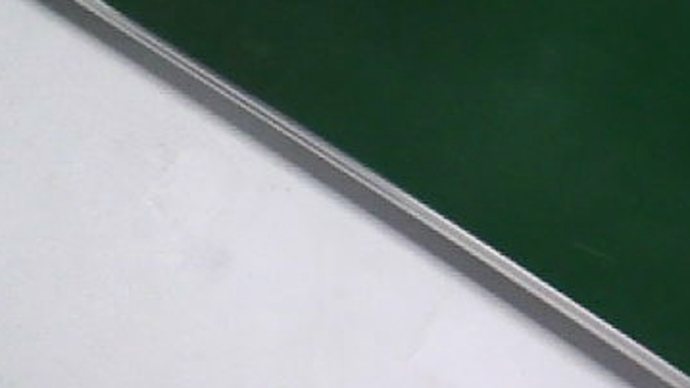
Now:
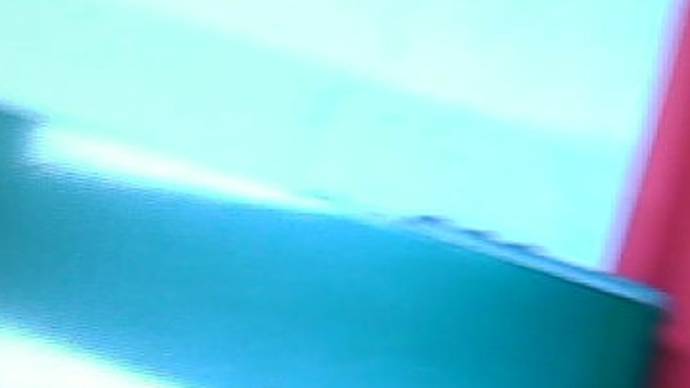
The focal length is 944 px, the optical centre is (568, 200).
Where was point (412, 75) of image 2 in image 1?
out of view
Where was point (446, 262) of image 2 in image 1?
out of view
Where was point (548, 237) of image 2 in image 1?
out of view
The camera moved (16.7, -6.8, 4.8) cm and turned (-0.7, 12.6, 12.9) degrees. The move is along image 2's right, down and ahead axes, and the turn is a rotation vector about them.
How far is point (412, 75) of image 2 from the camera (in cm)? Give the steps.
Same point in image 1: out of view, so can't triangulate
Depth ≈ 36.9 cm
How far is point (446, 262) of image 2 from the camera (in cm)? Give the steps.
Same point in image 1: out of view, so can't triangulate
Depth ≈ 27.4 cm
